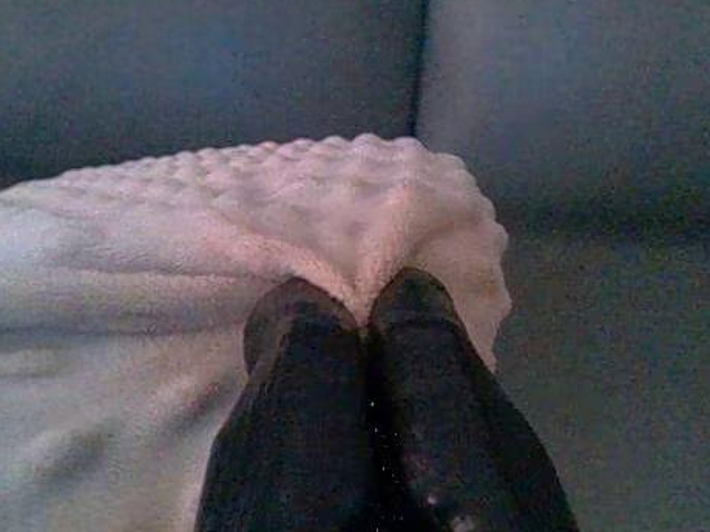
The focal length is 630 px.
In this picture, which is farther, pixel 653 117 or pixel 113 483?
pixel 653 117

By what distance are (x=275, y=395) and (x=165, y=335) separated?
5.2 centimetres

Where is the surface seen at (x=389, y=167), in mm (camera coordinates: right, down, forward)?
(9, -25, 163)

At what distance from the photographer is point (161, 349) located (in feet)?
0.355

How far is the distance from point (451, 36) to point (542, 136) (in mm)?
99

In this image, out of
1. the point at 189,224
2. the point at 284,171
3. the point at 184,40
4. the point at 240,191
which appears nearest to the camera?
the point at 189,224

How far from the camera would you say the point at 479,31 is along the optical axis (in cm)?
46.0

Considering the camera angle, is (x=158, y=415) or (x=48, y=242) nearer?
(x=158, y=415)

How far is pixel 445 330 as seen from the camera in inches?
2.99

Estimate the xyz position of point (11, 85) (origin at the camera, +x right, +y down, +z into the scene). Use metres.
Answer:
(-0.260, -0.137, 0.457)

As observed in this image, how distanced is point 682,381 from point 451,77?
0.256m

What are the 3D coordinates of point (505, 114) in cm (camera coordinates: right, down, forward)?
(11.0, -11.1, 46.9)

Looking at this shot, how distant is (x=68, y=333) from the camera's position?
0.365 ft

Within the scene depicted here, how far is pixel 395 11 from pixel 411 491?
0.458m

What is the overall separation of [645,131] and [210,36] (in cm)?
32.1

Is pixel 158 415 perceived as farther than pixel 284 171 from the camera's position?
No

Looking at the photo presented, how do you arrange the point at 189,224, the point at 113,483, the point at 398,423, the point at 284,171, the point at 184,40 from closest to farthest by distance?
the point at 398,423, the point at 113,483, the point at 189,224, the point at 284,171, the point at 184,40

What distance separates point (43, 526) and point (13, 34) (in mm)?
473

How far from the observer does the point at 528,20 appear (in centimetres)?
45.2

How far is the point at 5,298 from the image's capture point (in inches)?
4.36

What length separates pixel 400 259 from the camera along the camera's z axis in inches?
3.96

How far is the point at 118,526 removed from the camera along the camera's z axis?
3.24 inches

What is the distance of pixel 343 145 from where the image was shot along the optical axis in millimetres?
206
